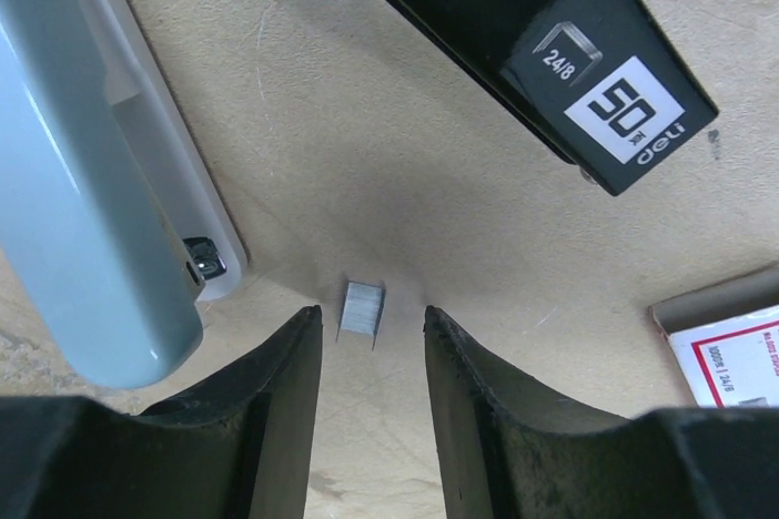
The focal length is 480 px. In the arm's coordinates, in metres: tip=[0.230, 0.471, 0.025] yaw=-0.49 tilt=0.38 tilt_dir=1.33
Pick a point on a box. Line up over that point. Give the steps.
Box: pixel (745, 329)
Going straight down, the gripper lands at: (374, 320)
Offset right in the image: about 0.103 m
Offset up in the image: about 0.014 m
Image right, in the arm's axes = (cos(yaw), sin(yaw)) = (cos(-0.49), sin(-0.49)) = (0.882, -0.471)
Image up, in the arm's axes = (-sin(yaw), cos(yaw)) = (0.471, 0.882)
Move = offset right * image right + offset up * image up = 0.103 * (0.882, -0.471) + 0.014 * (0.471, 0.882) = (0.097, -0.036) m
Target = tip + move = (0.230, 0.471) + (0.097, -0.036) = (0.327, 0.435) m
Length of the move = sqrt(0.097^2 + (-0.036)^2) = 0.103 m
Lined up to begin with (within 0.02 m)? 0.103 >= 0.02, so no
